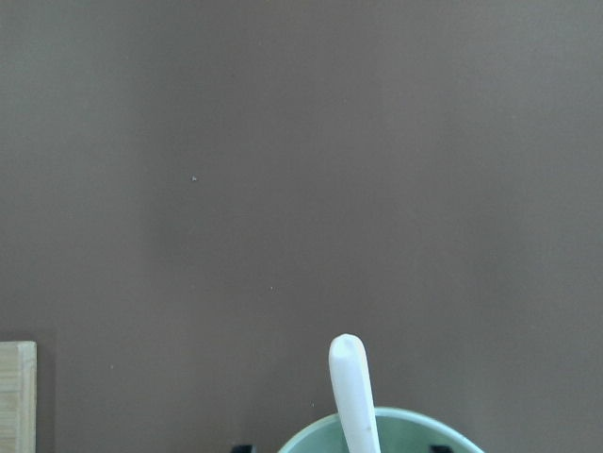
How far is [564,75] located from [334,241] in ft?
0.541

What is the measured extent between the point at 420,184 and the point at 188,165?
0.161m

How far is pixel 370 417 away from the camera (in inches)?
7.68

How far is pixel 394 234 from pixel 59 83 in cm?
29.5

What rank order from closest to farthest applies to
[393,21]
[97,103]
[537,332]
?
[537,332]
[393,21]
[97,103]

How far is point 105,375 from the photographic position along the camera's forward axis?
309 mm

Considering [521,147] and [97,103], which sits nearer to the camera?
[521,147]

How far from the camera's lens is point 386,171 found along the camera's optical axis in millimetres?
272

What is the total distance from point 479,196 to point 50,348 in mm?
319

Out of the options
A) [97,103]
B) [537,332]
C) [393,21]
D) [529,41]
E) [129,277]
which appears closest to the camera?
[537,332]

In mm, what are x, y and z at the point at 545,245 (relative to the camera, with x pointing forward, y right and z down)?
(243, 135, 12)

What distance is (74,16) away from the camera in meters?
0.360

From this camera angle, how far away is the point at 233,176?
0.989 feet

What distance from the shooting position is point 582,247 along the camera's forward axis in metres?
0.237

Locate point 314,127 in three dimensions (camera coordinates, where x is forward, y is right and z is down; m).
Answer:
(0.289, 0.008, -0.064)

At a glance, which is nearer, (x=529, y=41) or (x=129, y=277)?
(x=529, y=41)

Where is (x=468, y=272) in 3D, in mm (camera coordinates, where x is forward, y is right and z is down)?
(252, 96, 27)

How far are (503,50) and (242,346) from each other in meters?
0.245

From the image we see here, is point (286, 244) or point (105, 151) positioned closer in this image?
point (286, 244)

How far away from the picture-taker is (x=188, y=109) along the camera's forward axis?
318 mm

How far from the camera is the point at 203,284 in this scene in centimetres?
29.7

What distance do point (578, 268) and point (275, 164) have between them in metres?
0.189

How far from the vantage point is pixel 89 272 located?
324 millimetres
